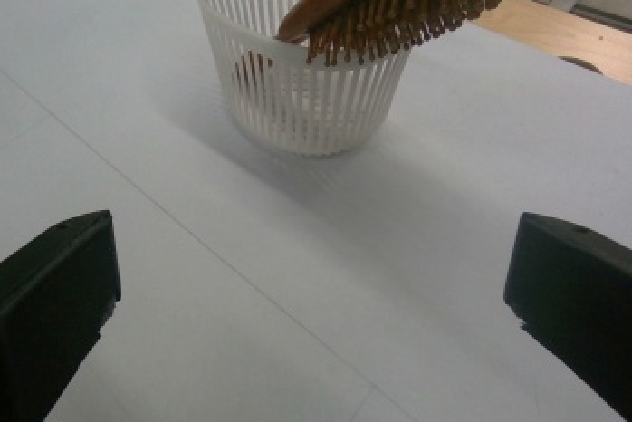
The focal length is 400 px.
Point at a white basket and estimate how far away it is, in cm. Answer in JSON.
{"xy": [310, 107], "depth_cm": 23.2}
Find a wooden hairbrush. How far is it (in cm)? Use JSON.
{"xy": [375, 20], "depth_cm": 16.2}
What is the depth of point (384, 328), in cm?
21.6
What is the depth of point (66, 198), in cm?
27.1
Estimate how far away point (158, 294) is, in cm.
23.2
